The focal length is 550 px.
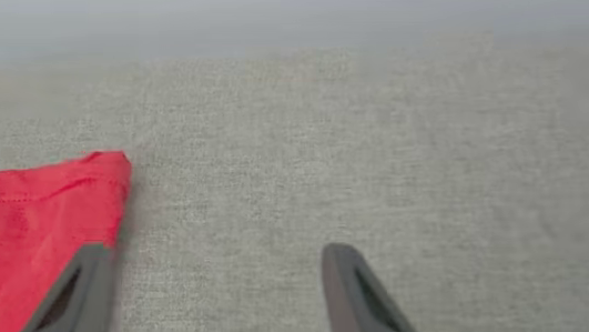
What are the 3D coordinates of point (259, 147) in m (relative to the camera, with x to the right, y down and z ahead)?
(-0.016, -0.008, 0.248)

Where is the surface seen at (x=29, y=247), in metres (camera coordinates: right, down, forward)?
(-0.113, 0.034, 0.218)

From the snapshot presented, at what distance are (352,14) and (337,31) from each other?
1.8cm

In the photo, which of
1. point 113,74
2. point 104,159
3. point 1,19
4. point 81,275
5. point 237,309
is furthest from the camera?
point 1,19

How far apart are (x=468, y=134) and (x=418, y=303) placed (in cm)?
8.4

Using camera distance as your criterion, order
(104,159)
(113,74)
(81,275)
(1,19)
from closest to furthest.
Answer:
(81,275) → (104,159) → (113,74) → (1,19)

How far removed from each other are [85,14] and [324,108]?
0.264 metres

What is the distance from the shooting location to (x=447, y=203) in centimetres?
22.9

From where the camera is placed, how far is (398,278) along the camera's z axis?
0.210m

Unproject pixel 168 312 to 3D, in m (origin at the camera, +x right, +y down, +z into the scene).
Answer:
(-0.048, 0.056, 0.200)

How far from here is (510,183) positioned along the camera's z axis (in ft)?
0.771

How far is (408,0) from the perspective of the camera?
17.14 inches

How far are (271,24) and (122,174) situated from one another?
25.0 cm

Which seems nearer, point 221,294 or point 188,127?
point 221,294

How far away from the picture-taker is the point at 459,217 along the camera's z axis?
0.225 m

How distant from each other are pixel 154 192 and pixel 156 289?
1.83 inches

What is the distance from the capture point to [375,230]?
22.2 cm

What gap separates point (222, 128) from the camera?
256 millimetres

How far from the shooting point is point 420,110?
0.260 metres

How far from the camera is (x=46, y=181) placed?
0.237m

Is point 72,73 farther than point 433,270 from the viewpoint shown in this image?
Yes

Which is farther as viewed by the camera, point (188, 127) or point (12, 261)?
point (188, 127)

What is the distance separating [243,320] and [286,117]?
10.1 centimetres
